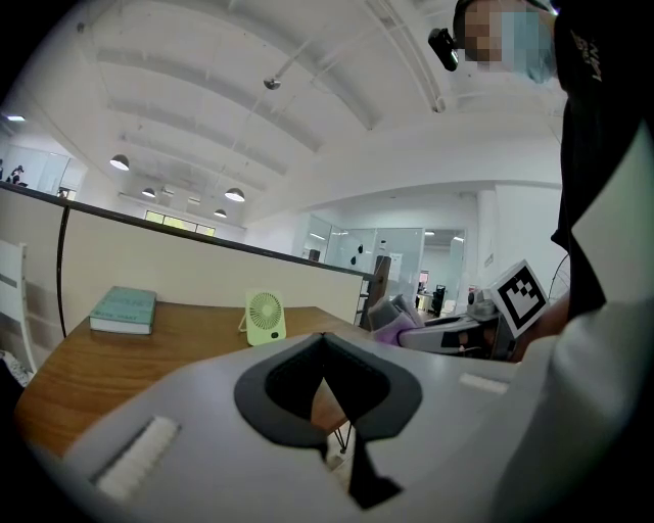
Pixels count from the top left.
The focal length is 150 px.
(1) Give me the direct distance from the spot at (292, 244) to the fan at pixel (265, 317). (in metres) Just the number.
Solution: 3.56
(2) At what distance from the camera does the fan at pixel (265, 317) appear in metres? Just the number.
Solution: 0.44
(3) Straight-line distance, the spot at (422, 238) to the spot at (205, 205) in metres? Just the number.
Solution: 7.35
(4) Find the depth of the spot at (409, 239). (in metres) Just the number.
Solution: 3.58
